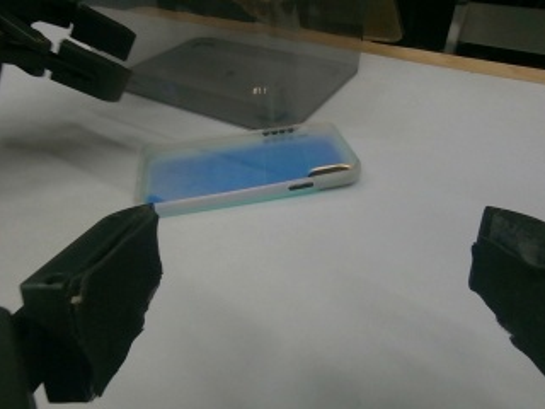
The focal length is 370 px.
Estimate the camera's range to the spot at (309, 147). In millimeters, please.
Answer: Somewhere near 275 millimeters.
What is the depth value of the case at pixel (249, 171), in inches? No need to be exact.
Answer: Close to 10 inches.
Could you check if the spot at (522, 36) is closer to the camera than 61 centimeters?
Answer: Nope
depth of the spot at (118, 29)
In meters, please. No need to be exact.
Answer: The depth is 0.28 meters.
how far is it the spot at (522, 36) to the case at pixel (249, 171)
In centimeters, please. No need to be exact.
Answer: approx 162 centimeters
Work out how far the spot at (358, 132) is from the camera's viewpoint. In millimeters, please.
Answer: I'd estimate 295 millimeters.
